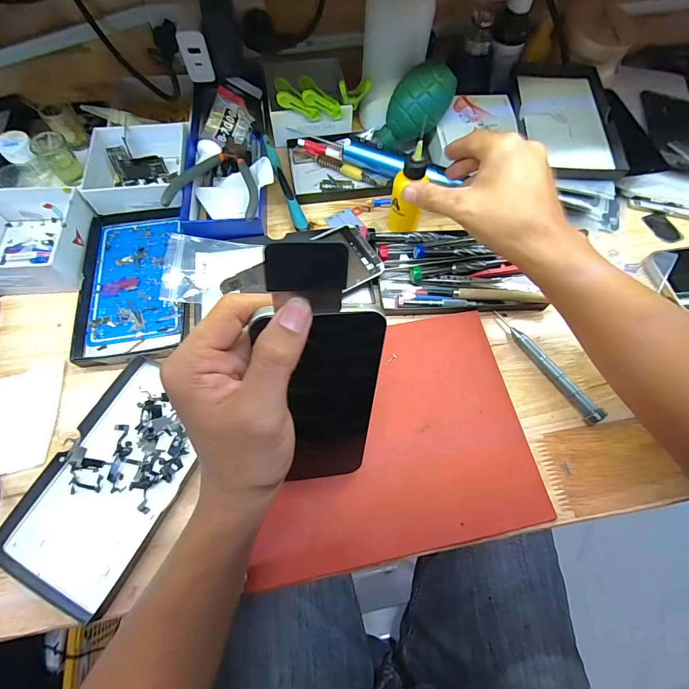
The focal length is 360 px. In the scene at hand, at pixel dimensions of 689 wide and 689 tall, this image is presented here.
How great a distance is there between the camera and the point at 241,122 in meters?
0.462

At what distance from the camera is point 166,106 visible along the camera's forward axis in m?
0.472

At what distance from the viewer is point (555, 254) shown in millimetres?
267

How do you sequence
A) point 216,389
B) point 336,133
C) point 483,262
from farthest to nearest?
1. point 336,133
2. point 483,262
3. point 216,389

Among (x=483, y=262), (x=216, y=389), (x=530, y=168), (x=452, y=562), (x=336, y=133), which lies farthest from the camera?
(x=336, y=133)

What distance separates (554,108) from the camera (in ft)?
1.433

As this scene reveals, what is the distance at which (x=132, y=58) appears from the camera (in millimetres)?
445

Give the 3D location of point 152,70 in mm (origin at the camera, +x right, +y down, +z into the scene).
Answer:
(-244, -348, 459)

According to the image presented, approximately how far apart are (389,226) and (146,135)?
12.33 inches

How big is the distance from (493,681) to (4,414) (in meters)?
0.523

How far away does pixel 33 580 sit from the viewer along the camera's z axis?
0.264m

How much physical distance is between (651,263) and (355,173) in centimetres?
34.7

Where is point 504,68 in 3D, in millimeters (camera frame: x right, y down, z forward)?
(205, -353, 463)

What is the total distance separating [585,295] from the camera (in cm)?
26.0

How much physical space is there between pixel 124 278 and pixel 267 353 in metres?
0.300

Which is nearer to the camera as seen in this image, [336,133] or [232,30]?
[232,30]

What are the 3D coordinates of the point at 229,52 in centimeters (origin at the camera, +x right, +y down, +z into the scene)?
(-12.8, -32.5, 40.3)

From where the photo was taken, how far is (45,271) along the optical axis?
346mm

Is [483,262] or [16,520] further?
[483,262]

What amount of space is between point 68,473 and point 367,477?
0.246m

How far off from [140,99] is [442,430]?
55.0cm

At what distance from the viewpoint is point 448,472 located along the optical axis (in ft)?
0.994

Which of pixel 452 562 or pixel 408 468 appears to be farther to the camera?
pixel 452 562
